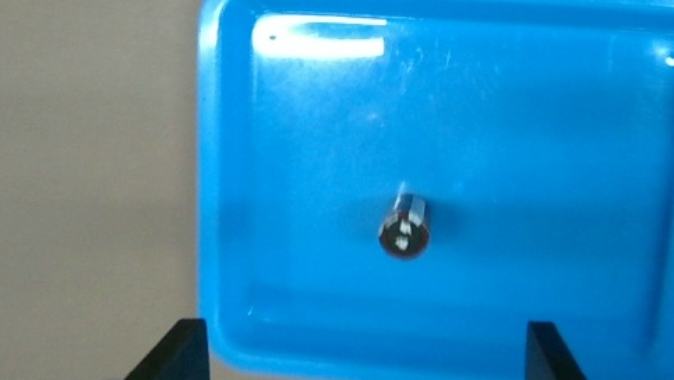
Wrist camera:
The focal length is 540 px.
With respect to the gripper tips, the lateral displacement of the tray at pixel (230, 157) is 4.0 inches to the left.
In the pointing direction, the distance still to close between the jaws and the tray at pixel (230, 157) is 7.7 inches.
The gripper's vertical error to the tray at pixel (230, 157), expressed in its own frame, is 1.5 inches up.
